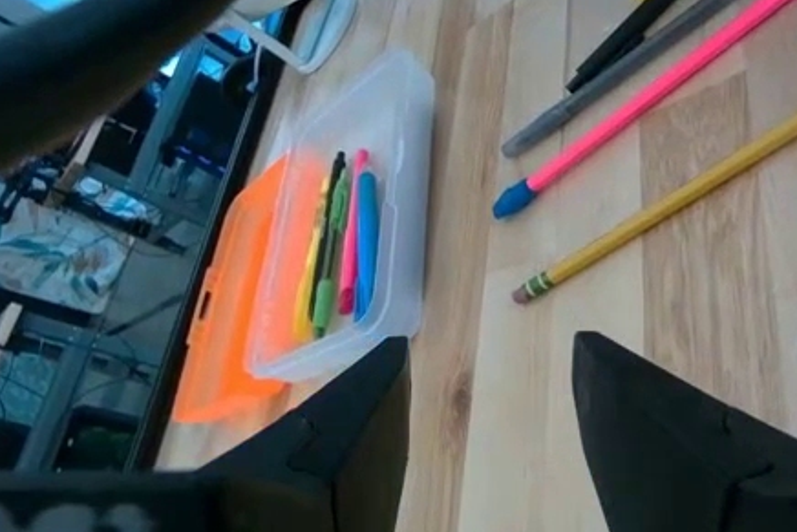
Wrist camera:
Q: For the longest reach from an image edge to the black pen at (624, 41), should the arm enter from the right or left edge?
A: left
Q: If the arm was aimed at the pink highlighter at (362, 154) but stopped at the black pen at (624, 41), on which side of its target did it miss, right or left?
A: right
